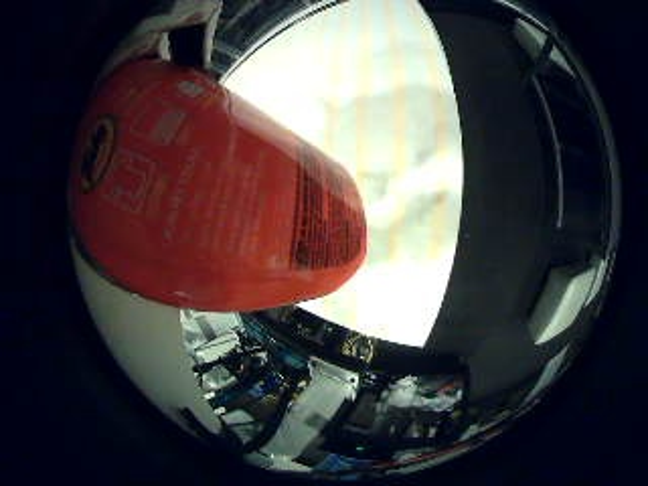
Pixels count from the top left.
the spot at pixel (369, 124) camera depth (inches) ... 10.0
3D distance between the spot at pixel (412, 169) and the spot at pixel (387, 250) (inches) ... 5.4
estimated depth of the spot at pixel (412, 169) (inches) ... 8.8
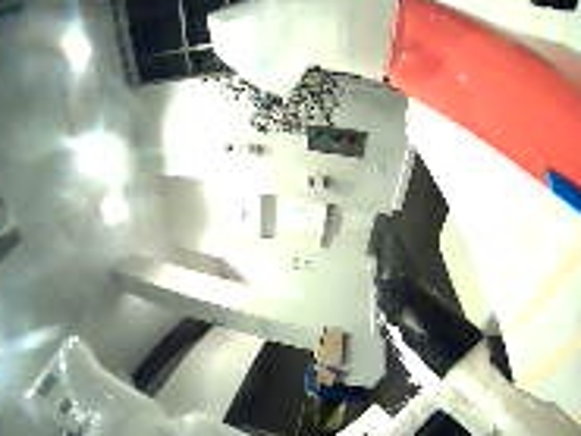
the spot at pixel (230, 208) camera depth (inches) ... 157.9
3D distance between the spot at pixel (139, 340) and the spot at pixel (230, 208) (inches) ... 127.9
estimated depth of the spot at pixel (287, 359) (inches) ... 166.0
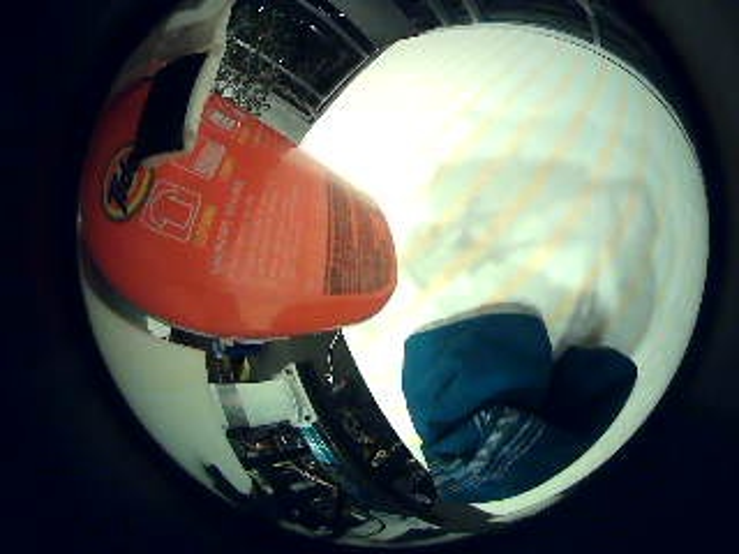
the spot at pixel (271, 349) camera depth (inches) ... 17.3
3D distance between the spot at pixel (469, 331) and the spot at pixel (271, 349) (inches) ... 25.9
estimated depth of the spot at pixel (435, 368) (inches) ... 5.5
